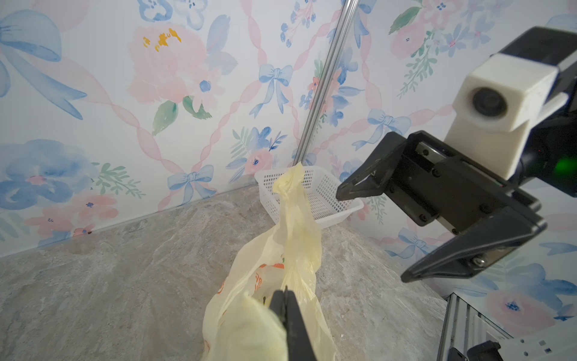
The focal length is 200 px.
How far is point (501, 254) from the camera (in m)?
0.128
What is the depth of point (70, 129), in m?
0.386
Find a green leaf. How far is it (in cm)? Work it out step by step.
Location: (167, 113)
Endpoints: (158, 133), (172, 101)
Size in the image = √((172 - 158)² + (133 - 101)²) = 35 px
Physical size ≈ 8.1 cm
Depth = focal length × physical size / size in the image = 200 × 8.1 / 35 = 46.3 cm
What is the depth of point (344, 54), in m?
0.753
